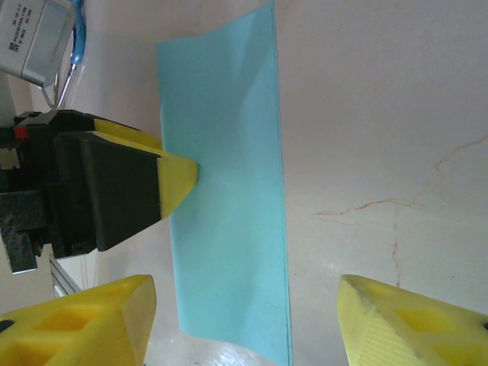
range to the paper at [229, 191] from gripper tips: 10 centimetres.
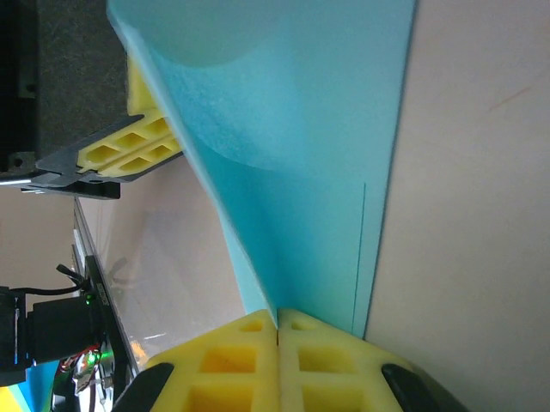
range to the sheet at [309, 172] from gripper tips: 4 centimetres.
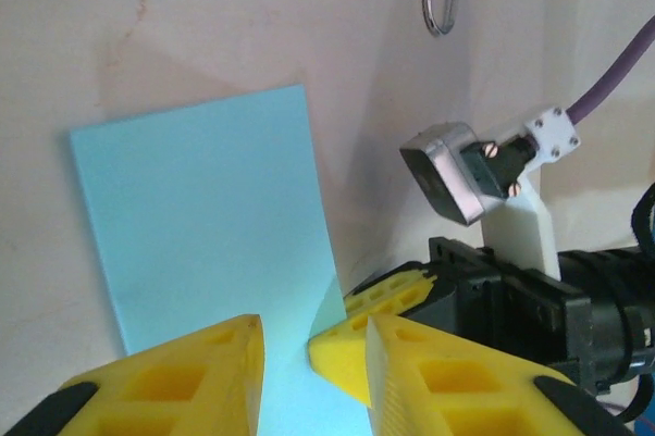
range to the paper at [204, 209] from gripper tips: 7 centimetres.
